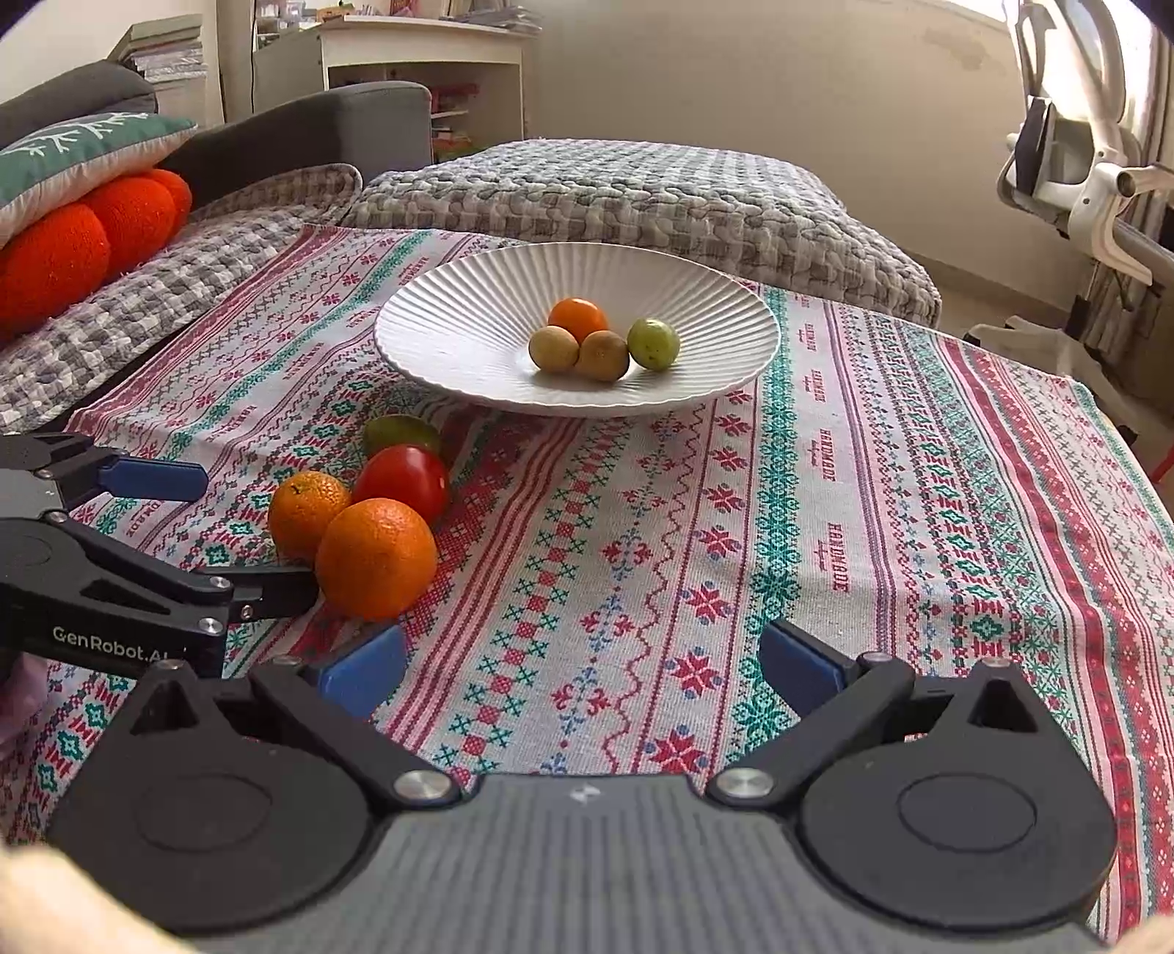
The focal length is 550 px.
What would you say the width of the pale yellow fruit at pixel 552,349 is? -> The estimated width of the pale yellow fruit at pixel 552,349 is 1.1 in.
Do you know how wide the green fruit at pixel 654,346 is? -> The true width of the green fruit at pixel 654,346 is 1.1 in.
If I'm looking through this camera, how far away is the green fruit at pixel 654,346? -> The depth at the green fruit at pixel 654,346 is 10.1 in.
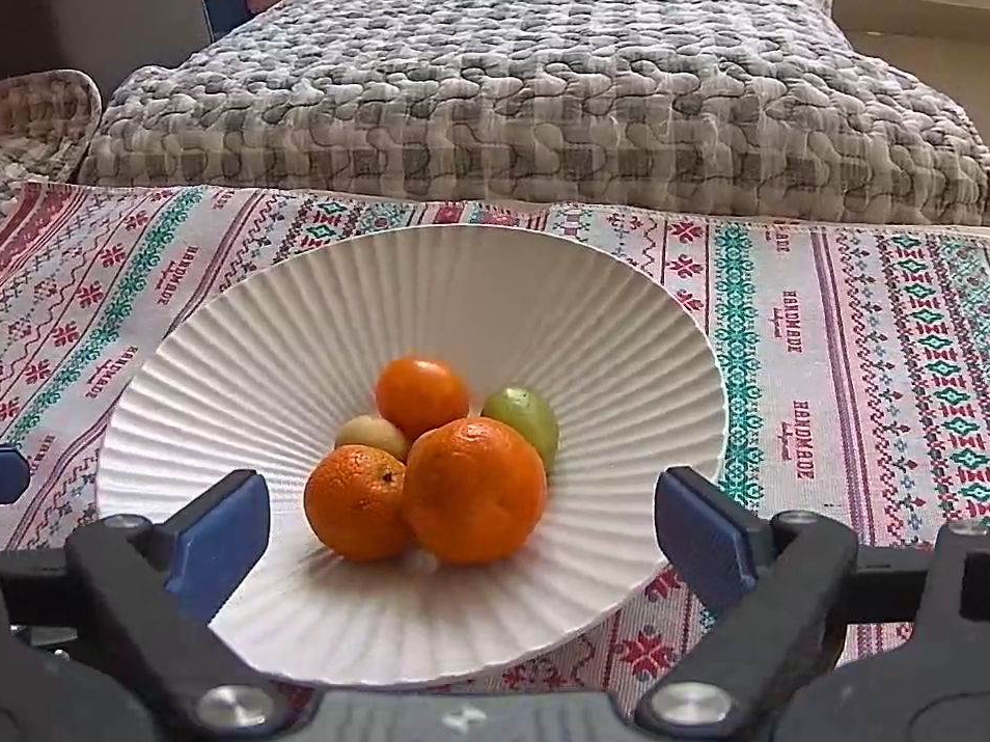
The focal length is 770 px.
What would you say the width of the larger orange at pixel 476,488 is? -> The estimated width of the larger orange at pixel 476,488 is 1.6 in.
If I'm looking through this camera, how far away is the larger orange at pixel 476,488? -> The depth at the larger orange at pixel 476,488 is 8.1 in.
